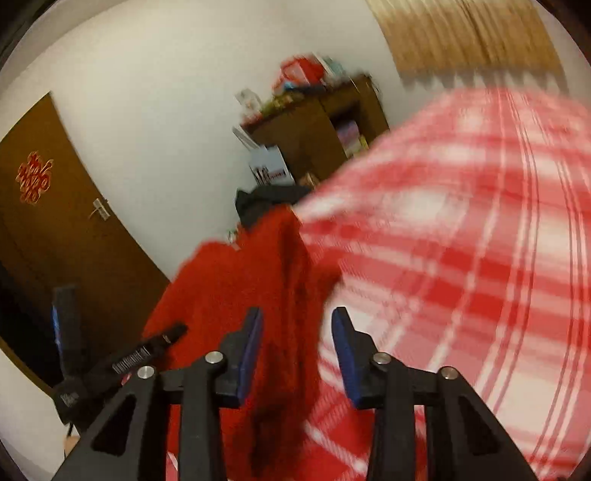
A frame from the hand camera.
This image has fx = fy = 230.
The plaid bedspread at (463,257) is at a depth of 15.5 cm.
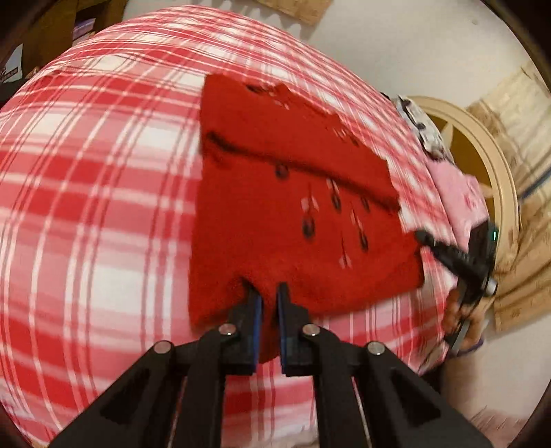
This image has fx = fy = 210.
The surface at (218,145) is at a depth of 21.9 cm.
